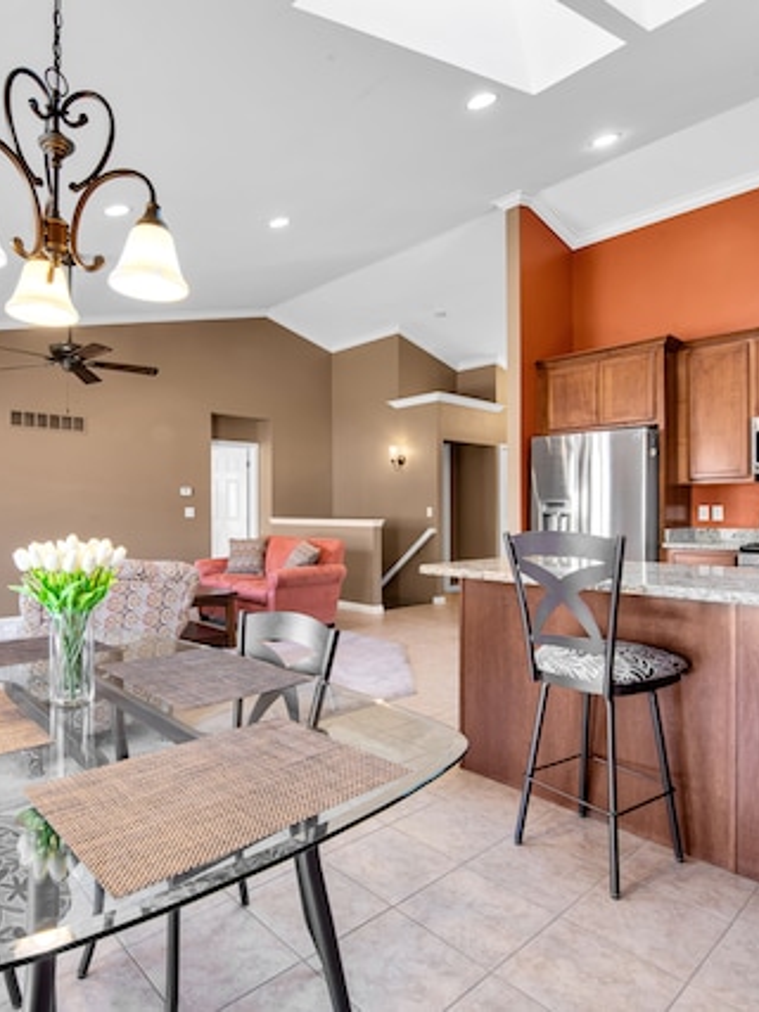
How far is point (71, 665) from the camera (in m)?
1.550
